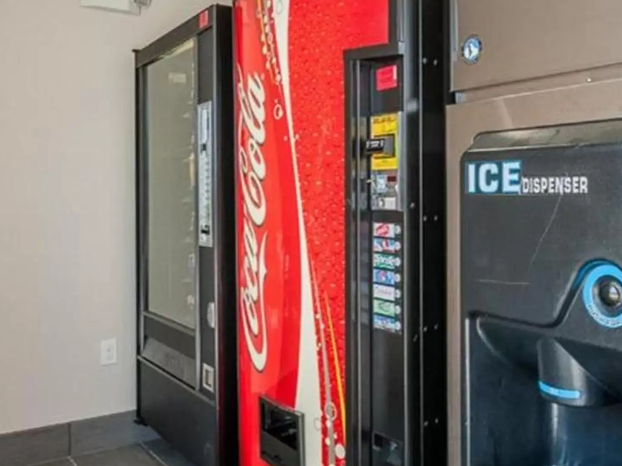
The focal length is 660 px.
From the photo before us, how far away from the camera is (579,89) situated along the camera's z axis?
3.20 feet

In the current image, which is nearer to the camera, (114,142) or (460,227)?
(460,227)

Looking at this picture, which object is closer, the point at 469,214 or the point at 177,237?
the point at 469,214

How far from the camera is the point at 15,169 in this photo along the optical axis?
316 centimetres

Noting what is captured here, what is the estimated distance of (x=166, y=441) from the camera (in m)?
3.15

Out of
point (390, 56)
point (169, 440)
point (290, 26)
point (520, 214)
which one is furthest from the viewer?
point (169, 440)

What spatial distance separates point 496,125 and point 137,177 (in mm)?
2510

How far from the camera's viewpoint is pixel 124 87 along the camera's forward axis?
3.35 meters

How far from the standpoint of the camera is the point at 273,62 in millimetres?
1850

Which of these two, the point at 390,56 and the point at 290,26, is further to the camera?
the point at 290,26

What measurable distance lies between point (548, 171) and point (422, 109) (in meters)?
0.52

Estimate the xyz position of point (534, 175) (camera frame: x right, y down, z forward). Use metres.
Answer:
(0.35, -0.09, 0.99)

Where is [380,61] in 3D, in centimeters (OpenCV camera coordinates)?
(16, -39, 149)

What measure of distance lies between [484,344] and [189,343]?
1.83 metres

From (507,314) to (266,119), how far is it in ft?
3.47

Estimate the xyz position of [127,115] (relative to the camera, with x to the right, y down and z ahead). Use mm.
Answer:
(-859, -577, 3371)

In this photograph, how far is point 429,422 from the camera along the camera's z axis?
151 cm

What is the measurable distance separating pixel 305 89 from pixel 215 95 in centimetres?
82

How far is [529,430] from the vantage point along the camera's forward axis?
119cm

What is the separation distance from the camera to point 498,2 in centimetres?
114

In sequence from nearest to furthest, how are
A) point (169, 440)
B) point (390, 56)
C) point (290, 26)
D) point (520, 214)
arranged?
point (520, 214) < point (390, 56) < point (290, 26) < point (169, 440)

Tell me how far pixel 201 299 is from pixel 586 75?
1891 mm

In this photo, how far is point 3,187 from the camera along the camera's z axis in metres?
3.15
